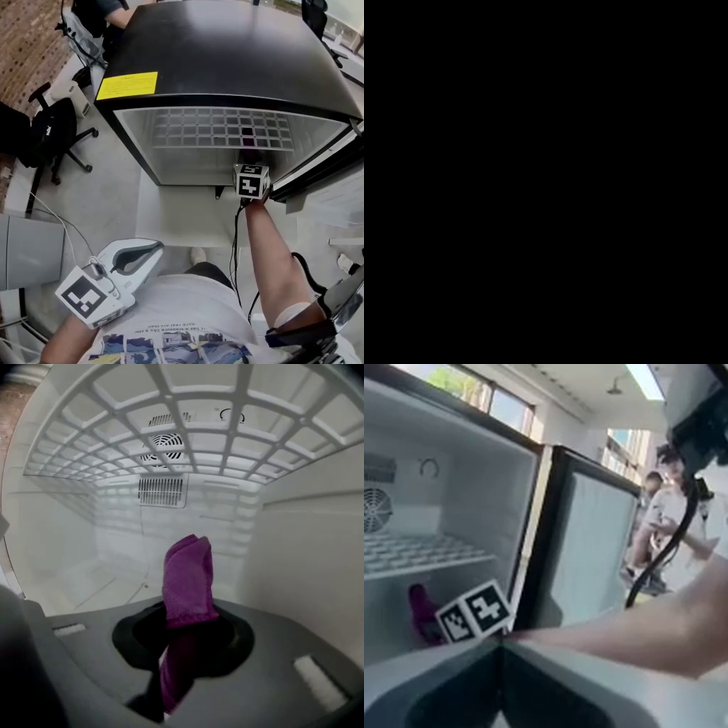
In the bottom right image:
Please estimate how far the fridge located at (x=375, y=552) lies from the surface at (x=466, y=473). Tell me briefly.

It's about 9.0 inches.

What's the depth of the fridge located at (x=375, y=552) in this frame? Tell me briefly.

Its depth is about 12.0 inches.

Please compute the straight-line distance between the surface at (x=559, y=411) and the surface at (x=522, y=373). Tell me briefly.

Best guess: 39.6 inches.

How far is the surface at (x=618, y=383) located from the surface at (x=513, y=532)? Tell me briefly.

Estimated: 136.9 inches.

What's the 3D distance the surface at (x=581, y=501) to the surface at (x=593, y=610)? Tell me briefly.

Just about 13.3 inches.

